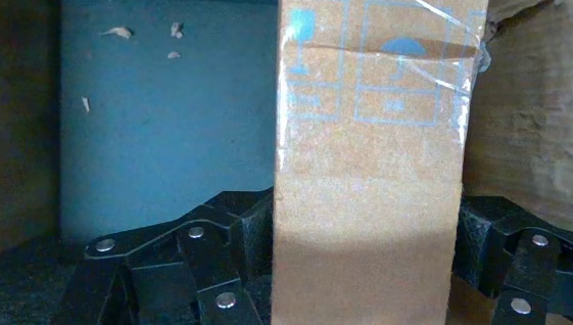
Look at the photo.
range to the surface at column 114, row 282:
0.096 m.
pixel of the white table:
White table not visible.
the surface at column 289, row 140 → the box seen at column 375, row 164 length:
0.024 m.
